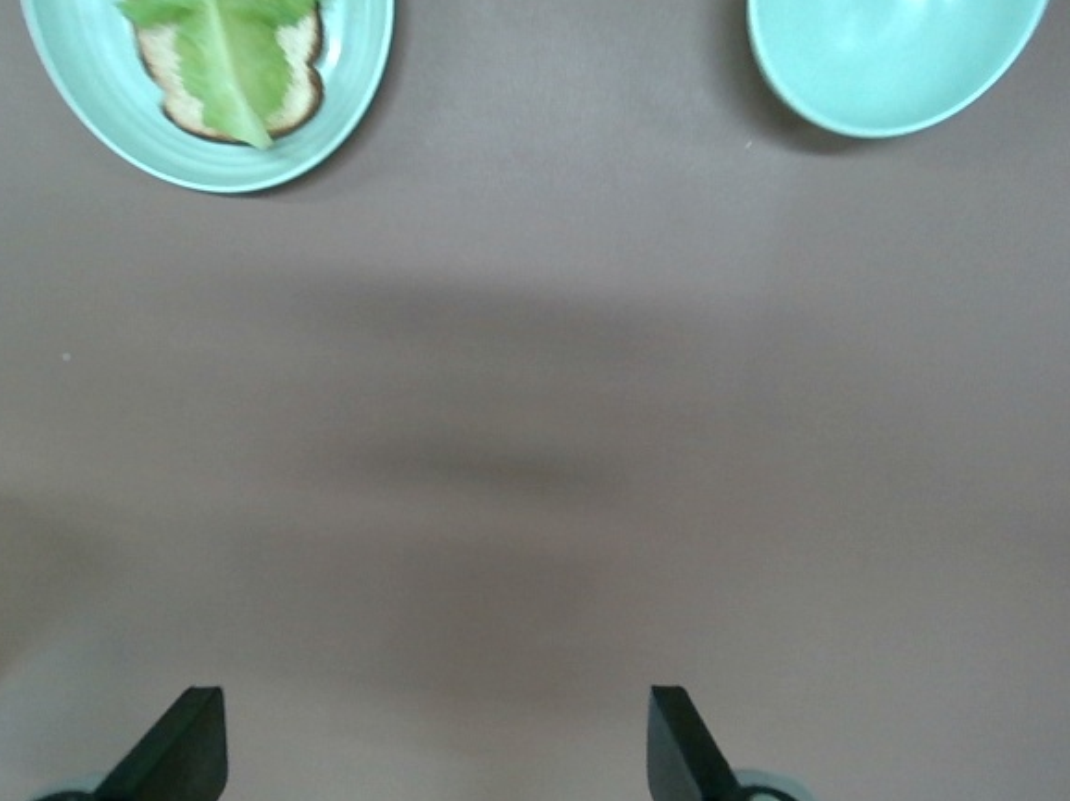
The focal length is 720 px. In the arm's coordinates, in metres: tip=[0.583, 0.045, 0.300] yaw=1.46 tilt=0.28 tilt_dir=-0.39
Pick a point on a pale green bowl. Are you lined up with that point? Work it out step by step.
Pale green bowl: at (874, 58)
Where the gripper would land: (502, 362)
Error right in the image ≈ 0.196 m
Error up in the image ≈ 0.165 m
Image right, in the arm's axes = (cos(yaw), sin(yaw)) = (cos(1.46), sin(1.46)) = (0.111, 0.994)
Image up, in the arm's axes = (-sin(yaw), cos(yaw)) = (-0.994, 0.111)
Move = error right · image right + error up · image up = 0.196 · (0.111, 0.994) + 0.165 · (-0.994, 0.111) = (-0.142, 0.213) m
Target = tip + move = (0.583, 0.045) + (-0.142, 0.213) = (0.441, 0.258) m
Distance to move = √((-0.142)² + 0.213²) = 0.256 m
Lined up (within 0.02 m)? 0.256 ≥ 0.02, so no
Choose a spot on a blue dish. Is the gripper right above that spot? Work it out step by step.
Blue dish: at (84, 43)
Where the gripper would land: (502, 362)
Error right in the image ≈ -0.227 m
Error up in the image ≈ 0.184 m
Image right, in the arm's axes = (cos(yaw), sin(yaw)) = (cos(1.46), sin(1.46)) = (0.111, 0.994)
Image up, in the arm's axes = (-sin(yaw), cos(yaw)) = (-0.994, 0.111)
Move = error right · image right + error up · image up = -0.227 · (0.111, 0.994) + 0.184 · (-0.994, 0.111) = (-0.208, -0.205) m
Target = tip + move = (0.583, 0.045) + (-0.208, -0.205) = (0.375, -0.160) m
Distance to move = √((-0.208)² + (-0.205)²) = 0.292 m
Lined up (within 0.02 m)? 0.292 ≥ 0.02, so no
